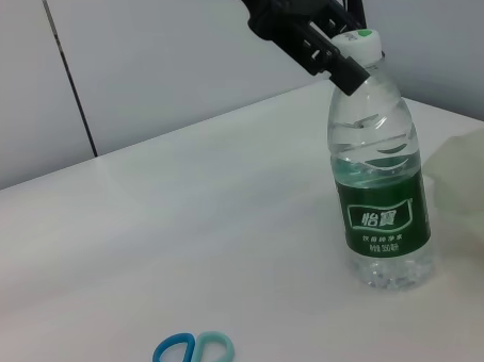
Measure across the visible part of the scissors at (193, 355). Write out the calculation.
Actual span: about 5.5 cm
Opposite edges: (154, 355), (234, 355)
Apparent span = 234 - 154 = 80 px
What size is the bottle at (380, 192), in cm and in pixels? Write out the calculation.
Actual span: about 17.9 cm
Opposite edges: (357, 30), (394, 289)
Apparent span = sqrt((394 - 357)^2 + (289 - 30)^2) = 262 px
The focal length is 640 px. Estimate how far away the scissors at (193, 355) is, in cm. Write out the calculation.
Distance = focal length * actual span / apparent span = 640 * 5.5 / 80 = 44.0 cm
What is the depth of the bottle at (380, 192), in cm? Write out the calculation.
Distance = focal length * actual span / apparent span = 640 * 17.9 / 262 = 43.7 cm
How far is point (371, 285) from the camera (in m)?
0.456
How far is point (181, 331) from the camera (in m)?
0.457
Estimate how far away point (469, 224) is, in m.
0.419
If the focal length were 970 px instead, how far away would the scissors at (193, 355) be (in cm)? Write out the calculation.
Distance = focal length * actual span / apparent span = 970 * 5.5 / 80 = 66.7 cm
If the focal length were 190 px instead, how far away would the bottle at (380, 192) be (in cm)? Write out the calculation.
Distance = focal length * actual span / apparent span = 190 * 17.9 / 262 = 13.0 cm
